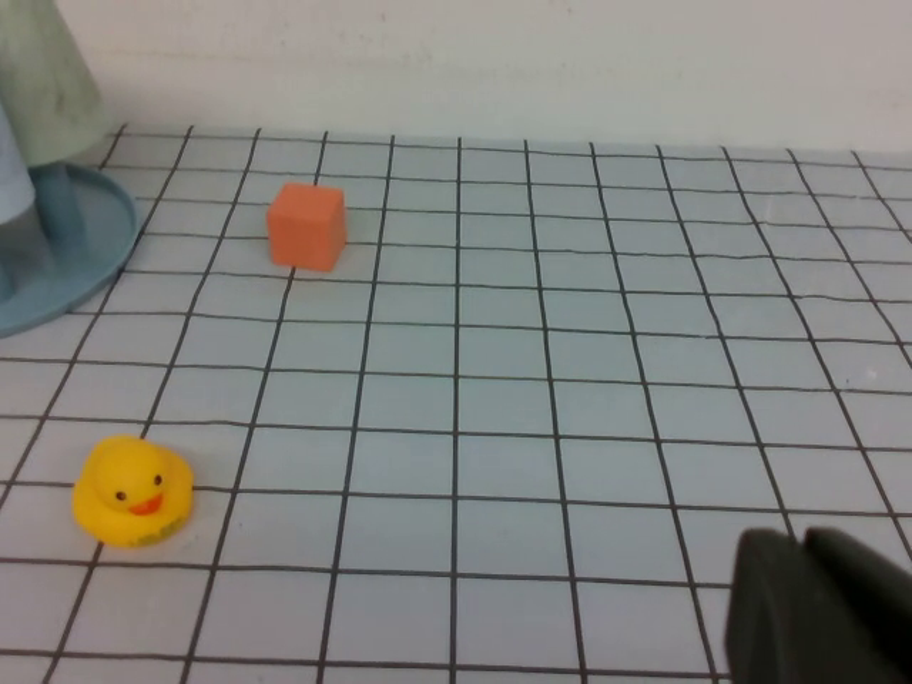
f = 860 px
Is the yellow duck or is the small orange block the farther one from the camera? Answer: The small orange block
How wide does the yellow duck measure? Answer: 4.4 cm
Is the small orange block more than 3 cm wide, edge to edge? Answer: Yes
